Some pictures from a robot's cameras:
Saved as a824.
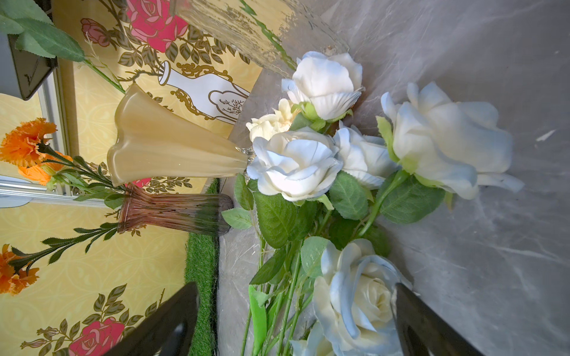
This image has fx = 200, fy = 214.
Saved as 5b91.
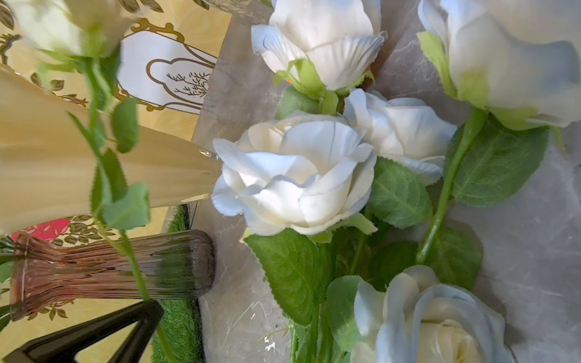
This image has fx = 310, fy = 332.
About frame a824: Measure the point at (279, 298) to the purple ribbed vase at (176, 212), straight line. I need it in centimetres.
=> 30.8
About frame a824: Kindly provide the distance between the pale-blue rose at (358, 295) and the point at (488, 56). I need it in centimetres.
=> 19.8
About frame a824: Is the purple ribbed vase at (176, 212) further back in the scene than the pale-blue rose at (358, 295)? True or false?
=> True
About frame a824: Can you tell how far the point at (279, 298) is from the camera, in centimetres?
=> 26.3
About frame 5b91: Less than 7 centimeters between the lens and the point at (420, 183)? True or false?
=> False
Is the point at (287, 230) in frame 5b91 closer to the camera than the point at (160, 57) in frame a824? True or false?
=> True
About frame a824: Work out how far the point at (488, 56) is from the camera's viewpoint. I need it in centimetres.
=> 15.3
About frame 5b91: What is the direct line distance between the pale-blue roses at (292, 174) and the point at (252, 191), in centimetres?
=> 2.0
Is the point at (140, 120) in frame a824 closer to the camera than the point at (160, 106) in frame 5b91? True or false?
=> True
